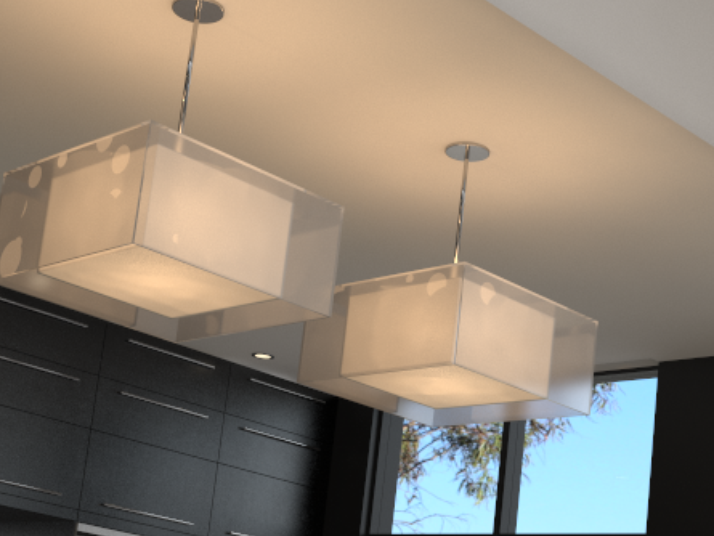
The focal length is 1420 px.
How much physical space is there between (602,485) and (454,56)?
2.96 metres

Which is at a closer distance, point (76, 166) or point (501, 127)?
point (76, 166)

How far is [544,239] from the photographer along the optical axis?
4.55 meters

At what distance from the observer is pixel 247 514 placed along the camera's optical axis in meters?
6.49

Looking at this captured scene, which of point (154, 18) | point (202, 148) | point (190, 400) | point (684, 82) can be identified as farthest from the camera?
point (190, 400)

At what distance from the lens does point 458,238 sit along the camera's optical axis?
3.85 metres

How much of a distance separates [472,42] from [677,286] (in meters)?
1.81

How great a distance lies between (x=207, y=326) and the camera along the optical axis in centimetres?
338

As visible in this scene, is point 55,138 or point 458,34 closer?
point 458,34

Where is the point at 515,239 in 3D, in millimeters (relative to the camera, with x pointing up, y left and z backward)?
(84, -500, -4577)

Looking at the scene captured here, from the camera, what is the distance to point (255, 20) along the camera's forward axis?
131 inches

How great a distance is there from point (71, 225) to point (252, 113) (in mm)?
1031

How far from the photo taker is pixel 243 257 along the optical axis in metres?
2.93

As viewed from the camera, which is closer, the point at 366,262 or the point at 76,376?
the point at 366,262

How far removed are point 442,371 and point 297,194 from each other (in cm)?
73

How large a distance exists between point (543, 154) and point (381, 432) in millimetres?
3127

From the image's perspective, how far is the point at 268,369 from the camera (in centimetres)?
667

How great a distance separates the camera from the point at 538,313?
11.9 feet

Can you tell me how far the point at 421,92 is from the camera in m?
3.61

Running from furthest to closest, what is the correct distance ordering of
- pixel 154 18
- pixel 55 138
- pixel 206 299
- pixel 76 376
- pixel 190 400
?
pixel 190 400, pixel 76 376, pixel 55 138, pixel 154 18, pixel 206 299

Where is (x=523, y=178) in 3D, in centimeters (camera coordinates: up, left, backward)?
(24, -47, -409)

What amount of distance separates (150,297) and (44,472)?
2777mm

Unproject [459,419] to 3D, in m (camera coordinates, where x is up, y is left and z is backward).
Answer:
(-0.43, -0.29, -4.02)
